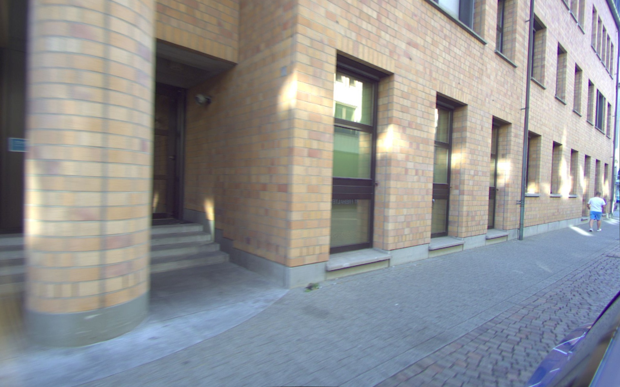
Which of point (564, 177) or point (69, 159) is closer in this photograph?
point (69, 159)

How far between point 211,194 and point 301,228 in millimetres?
2533

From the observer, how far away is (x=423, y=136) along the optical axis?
6472 mm

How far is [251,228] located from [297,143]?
1.63 meters

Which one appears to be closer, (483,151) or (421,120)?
(421,120)

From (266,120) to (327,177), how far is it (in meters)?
1.26

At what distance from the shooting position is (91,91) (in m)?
2.76

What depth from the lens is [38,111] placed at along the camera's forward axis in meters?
2.72

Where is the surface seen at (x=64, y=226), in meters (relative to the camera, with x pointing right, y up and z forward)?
(-2.06, -0.30, 2.72)

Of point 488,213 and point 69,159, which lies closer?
point 69,159

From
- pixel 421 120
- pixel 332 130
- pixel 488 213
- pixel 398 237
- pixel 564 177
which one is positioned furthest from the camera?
pixel 564 177

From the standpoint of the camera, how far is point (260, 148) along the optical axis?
5054mm

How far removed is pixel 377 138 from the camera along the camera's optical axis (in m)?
6.07

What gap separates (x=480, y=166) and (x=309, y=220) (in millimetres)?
5854

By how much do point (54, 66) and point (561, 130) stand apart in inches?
638

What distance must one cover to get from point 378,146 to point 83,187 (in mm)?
4760

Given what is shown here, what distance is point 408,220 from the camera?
6247mm

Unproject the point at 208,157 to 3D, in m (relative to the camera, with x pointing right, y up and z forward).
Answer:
(-1.95, 0.62, 6.44)

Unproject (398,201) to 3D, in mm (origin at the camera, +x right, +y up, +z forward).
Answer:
(1748, -211, 6028)

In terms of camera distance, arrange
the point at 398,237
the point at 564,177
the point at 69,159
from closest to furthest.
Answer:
the point at 69,159
the point at 398,237
the point at 564,177

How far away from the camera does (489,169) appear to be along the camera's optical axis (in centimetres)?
860

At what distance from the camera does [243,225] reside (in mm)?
5389

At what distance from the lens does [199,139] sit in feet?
22.2
